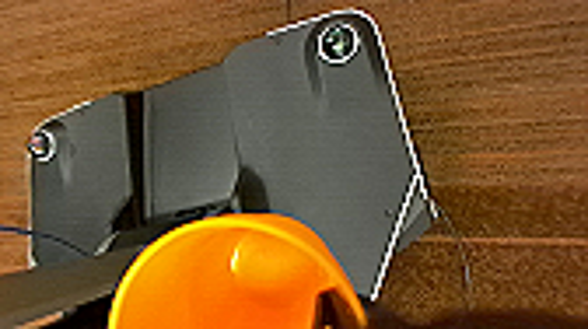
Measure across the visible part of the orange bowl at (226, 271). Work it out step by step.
Actual span ~ 7.1 cm
Endpoints: (127, 271), (341, 271)
Span in pixels = 341 - 127 = 214 px
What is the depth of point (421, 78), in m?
0.48
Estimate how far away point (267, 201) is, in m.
0.43
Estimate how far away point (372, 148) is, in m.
0.41
